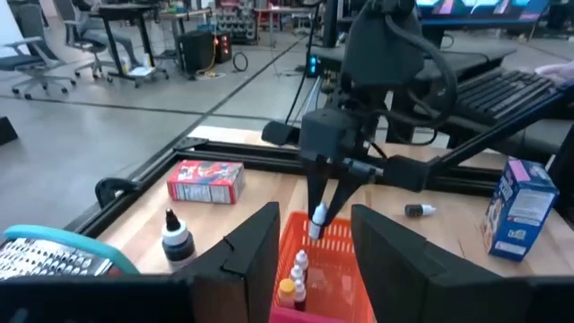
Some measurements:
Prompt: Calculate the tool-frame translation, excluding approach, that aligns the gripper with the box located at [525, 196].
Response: right by 0.281 m and down by 0.103 m

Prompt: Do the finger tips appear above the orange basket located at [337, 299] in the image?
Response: yes

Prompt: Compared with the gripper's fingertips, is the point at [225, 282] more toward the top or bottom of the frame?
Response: bottom

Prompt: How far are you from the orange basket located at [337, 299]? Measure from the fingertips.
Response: 0.288 m

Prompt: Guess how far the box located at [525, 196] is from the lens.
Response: 0.356 m

